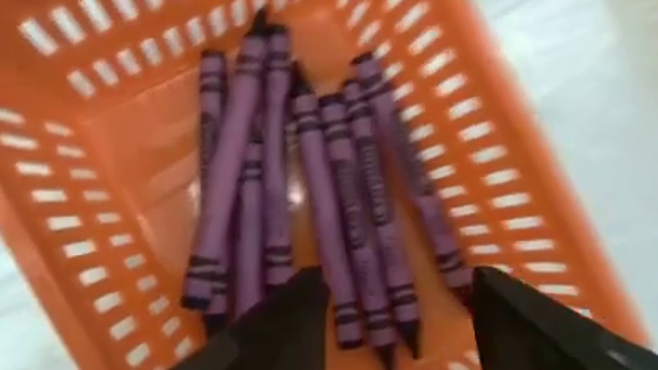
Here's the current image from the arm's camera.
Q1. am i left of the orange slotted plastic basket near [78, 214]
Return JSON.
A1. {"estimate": false}

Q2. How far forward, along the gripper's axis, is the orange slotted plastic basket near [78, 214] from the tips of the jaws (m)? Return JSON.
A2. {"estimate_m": 0.023}

